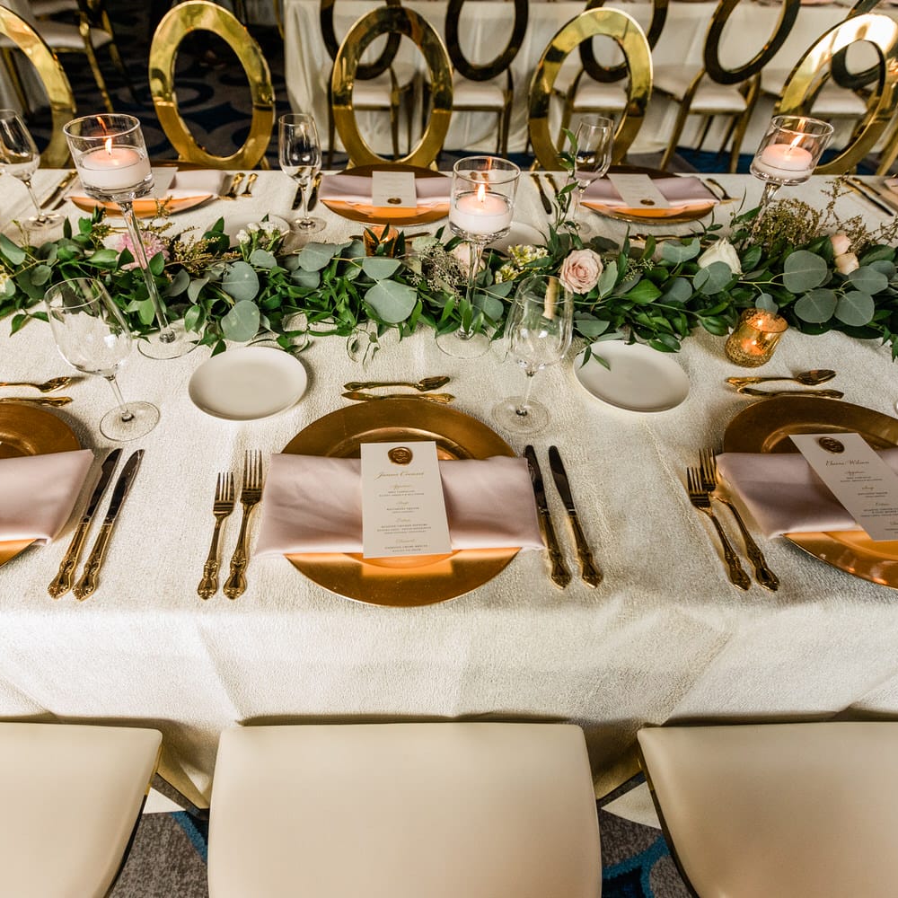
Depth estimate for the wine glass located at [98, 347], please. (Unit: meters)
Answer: around 0.791 m
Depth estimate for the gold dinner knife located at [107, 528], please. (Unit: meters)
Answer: around 0.735 m
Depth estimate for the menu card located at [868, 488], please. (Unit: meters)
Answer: around 0.758 m
